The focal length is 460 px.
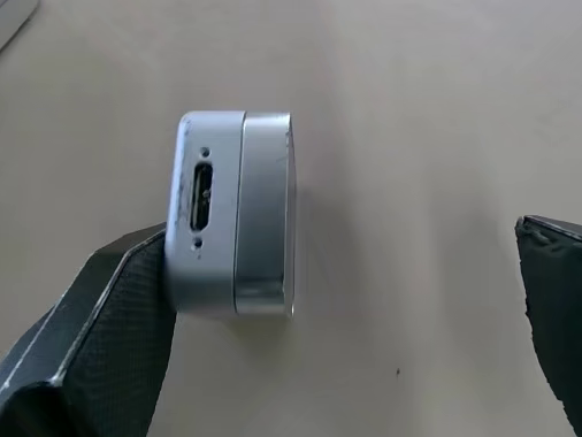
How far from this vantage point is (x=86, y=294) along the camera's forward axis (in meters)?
0.066

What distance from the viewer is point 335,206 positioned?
11.9 centimetres

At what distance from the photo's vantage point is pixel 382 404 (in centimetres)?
10.5

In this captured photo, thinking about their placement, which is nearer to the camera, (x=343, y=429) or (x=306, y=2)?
(x=343, y=429)

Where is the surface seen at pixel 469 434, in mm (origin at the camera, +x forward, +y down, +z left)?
(101, 48, -40)

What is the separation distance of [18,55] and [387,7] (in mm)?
112

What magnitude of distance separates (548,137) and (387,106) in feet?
0.148

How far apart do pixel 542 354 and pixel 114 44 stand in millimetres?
138

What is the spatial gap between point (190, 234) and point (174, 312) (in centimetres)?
1.5

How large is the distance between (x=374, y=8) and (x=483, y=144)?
54 mm

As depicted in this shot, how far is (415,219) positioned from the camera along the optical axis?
117mm

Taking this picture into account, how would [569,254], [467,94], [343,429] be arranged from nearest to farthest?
[569,254]
[343,429]
[467,94]

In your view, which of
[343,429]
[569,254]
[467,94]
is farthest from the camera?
[467,94]

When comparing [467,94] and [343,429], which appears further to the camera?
[467,94]

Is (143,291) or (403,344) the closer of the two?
(143,291)

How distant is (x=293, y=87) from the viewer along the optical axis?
0.130 metres

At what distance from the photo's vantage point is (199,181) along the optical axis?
92mm

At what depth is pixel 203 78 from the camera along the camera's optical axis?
0.434 ft

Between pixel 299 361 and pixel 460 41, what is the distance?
10.2 cm

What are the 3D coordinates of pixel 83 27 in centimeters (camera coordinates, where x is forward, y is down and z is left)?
(13.9, -5.9, 6.3)

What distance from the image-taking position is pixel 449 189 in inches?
4.68

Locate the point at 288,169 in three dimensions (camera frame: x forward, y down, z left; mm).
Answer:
(91, -10, 0)

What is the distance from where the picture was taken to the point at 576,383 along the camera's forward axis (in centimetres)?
7.3
